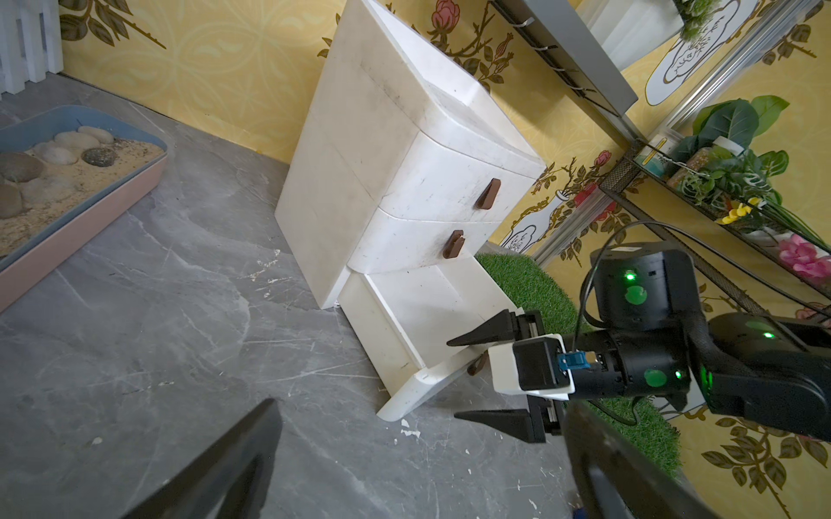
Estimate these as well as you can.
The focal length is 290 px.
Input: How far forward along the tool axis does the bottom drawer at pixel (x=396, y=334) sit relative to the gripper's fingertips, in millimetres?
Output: 164 millimetres
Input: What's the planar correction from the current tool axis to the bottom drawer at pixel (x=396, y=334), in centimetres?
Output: Left by 2.2 centimetres, then down by 11.4 centimetres
